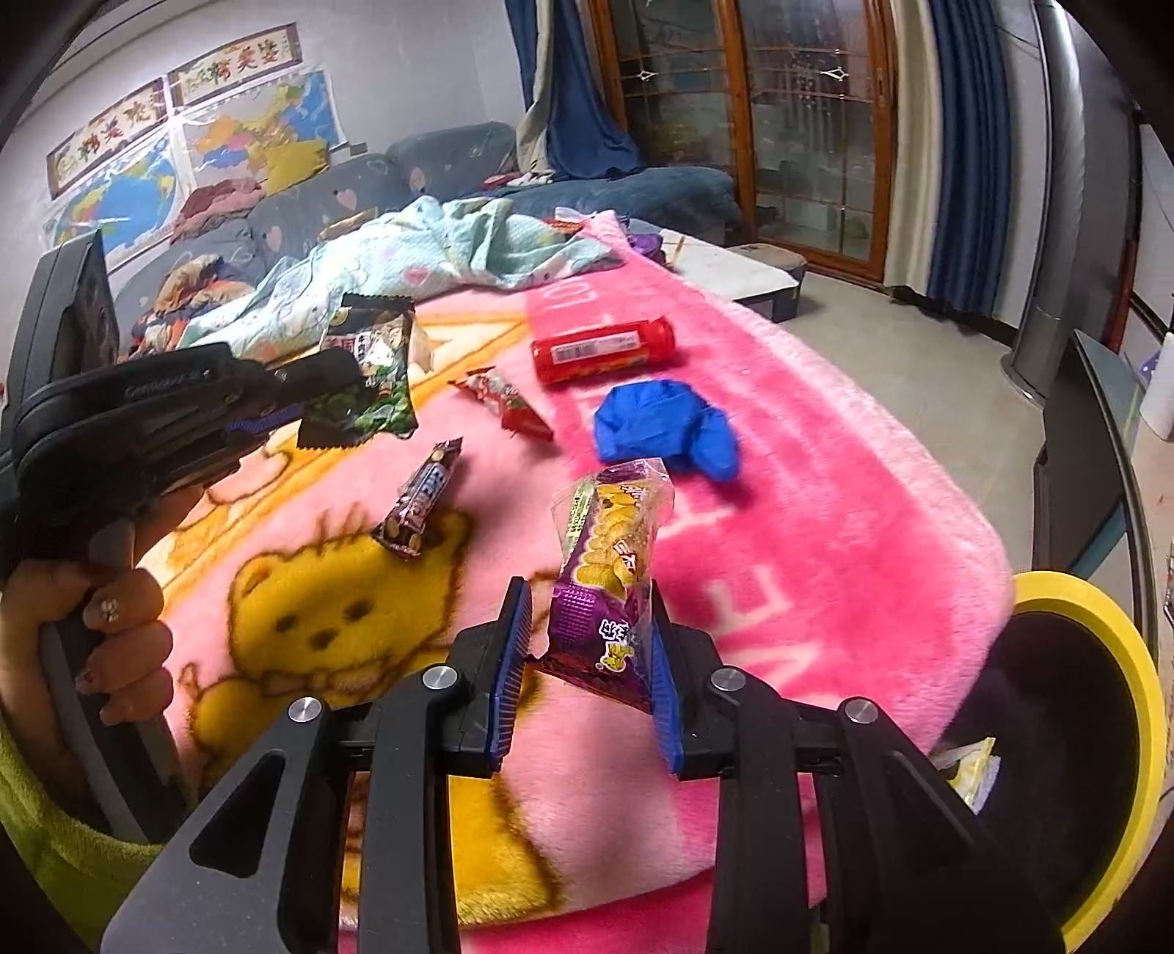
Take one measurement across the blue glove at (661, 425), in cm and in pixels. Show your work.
Actual size ≈ 7.4 cm
Opposite edges: (595, 415), (734, 437)
Size in the image = √((734 − 595)² + (437 − 415)²) = 141 px
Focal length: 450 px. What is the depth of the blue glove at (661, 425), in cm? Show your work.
Distance = focal length × actual size ÷ size in the image = 450 × 7.4 ÷ 141 = 23.6 cm
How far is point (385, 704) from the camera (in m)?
0.068
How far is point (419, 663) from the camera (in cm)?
16.5
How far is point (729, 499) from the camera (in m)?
0.206
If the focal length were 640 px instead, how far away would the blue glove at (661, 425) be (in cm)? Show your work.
Distance = focal length × actual size ÷ size in the image = 640 × 7.4 ÷ 141 = 33.6 cm
